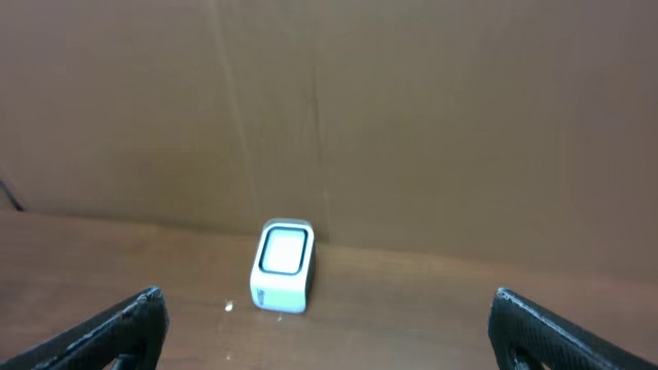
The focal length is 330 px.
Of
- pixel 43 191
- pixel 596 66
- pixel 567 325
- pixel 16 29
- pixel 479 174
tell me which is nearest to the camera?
pixel 567 325

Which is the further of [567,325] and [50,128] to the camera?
[50,128]

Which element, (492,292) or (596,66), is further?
(492,292)

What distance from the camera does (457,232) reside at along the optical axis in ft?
1.861

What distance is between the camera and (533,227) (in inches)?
20.78

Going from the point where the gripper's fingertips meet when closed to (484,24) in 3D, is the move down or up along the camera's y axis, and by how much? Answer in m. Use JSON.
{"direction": "up", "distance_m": 0.226}

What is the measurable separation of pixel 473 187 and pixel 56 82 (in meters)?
0.744

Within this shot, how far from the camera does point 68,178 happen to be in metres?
0.735

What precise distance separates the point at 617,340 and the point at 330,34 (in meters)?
0.567

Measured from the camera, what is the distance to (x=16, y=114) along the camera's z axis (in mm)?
663

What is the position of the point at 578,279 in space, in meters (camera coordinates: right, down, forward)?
(0.406, 0.154, 0.532)

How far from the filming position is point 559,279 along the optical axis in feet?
1.756

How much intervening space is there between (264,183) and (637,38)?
54.1 centimetres

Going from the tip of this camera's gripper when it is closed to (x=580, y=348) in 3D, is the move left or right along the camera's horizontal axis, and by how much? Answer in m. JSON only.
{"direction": "right", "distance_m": 0.048}

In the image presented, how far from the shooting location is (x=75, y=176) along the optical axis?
72.4cm

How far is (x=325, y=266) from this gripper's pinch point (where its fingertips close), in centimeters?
52.1

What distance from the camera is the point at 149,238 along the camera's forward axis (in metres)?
0.709

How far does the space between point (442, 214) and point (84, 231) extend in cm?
76.9

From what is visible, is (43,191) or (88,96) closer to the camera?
(88,96)

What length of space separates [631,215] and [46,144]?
1056 millimetres

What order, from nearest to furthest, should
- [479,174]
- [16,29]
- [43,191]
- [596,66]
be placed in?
[596,66], [479,174], [16,29], [43,191]

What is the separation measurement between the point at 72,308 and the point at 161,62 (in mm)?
451

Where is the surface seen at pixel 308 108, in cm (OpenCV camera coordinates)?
(-2.6, -11.4, 50.8)

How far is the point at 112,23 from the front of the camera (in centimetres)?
50.7

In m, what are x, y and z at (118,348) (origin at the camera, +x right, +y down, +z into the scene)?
(-0.047, 0.037, 0.075)

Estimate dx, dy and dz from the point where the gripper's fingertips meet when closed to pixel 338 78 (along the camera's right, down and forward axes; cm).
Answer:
(1.8, -18.3, 37.7)

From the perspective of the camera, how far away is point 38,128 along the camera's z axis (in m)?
0.671
